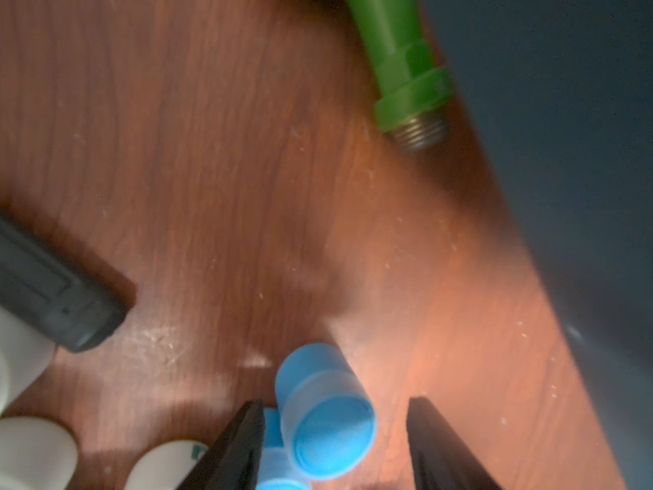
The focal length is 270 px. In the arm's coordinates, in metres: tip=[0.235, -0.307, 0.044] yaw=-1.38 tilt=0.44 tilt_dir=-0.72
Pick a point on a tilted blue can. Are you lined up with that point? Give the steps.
Tilted blue can: pixel (325, 419)
Spot straight below the gripper: (338, 408)
Offset right in the image ≈ -0.005 m
Offset up in the image ≈ -0.002 m
Image right, in the arm's axes = (cos(yaw), sin(yaw)) = (cos(-1.38), sin(-1.38)) = (0.190, -0.982)
Image up, in the arm's axes = (-sin(yaw), cos(yaw)) = (0.982, 0.190)
Move = offset right × image right + offset up × image up = -0.005 × (0.190, -0.982) + (-0.002) × (0.982, 0.190) = (-0.003, 0.005) m
New position = tip + move = (0.235, -0.307) + (-0.003, 0.005) = (0.232, -0.302) m
Distance to move = √((-0.003)² + 0.005²) = 0.006 m
Lined up (within 0.02 m)? 0.006 < 0.02, so yes
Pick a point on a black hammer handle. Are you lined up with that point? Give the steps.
Black hammer handle: pixel (29, 280)
Spot straight below the gripper: (338, 408)
Offset right in the image ≈ -0.086 m
Offset up in the image ≈ 0.046 m
Image right, in the arm's axes = (cos(yaw), sin(yaw)) = (cos(-1.38), sin(-1.38)) = (0.190, -0.982)
Image up, in the arm's axes = (-sin(yaw), cos(yaw)) = (0.982, 0.190)
Move = offset right × image right + offset up × image up = -0.086 × (0.190, -0.982) + 0.046 × (0.982, 0.190) = (0.029, 0.093) m
New position = tip + move = (0.235, -0.307) + (0.029, 0.093) = (0.264, -0.214) m
Distance to move = √(0.029² + 0.093²) = 0.097 m
Lined up (within 0.02 m)? 0.097 ≥ 0.02, so no
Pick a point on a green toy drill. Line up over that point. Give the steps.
Green toy drill: pixel (405, 76)
Spot straight below the gripper: (338, 408)
Offset right in the image ≈ 0.025 m
Offset up in the image ≈ 0.103 m
Image right, in the arm's axes = (cos(yaw), sin(yaw)) = (cos(-1.38), sin(-1.38)) = (0.190, -0.982)
Image up, in the arm's axes = (-sin(yaw), cos(yaw)) = (0.982, 0.190)
Move = offset right × image right + offset up × image up = 0.025 × (0.190, -0.982) + 0.103 × (0.982, 0.190) = (0.106, -0.005) m
New position = tip + move = (0.235, -0.307) + (0.106, -0.005) = (0.341, -0.312) m
Distance to move = √(0.106² + (-0.005)²) = 0.106 m
Already lined up (within 0.02 m)? 0.106 ≥ 0.02, so no
